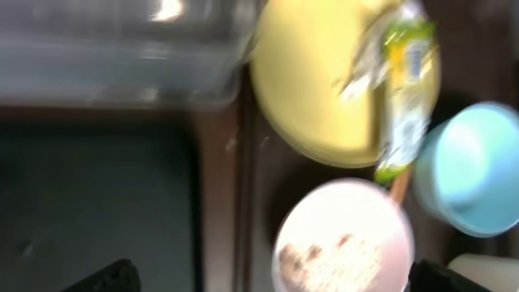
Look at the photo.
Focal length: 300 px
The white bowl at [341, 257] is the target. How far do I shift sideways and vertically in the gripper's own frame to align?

Right by 6.5 centimeters, down by 12.9 centimeters.

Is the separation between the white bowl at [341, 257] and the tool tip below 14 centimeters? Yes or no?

No.

